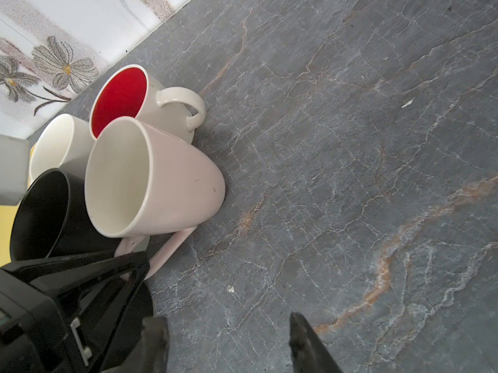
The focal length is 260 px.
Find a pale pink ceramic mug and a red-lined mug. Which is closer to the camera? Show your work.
Pale pink ceramic mug: pixel (155, 183), depth ≈ 16.9 cm
Red-lined mug: pixel (134, 95), depth ≈ 28.4 cm
Compare the depths: 16.9 < 28.4
Answer: pale pink ceramic mug
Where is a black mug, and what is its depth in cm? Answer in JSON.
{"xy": [47, 214], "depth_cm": 26.2}
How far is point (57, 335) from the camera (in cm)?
12.3
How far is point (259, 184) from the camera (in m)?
0.24
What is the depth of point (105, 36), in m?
0.46
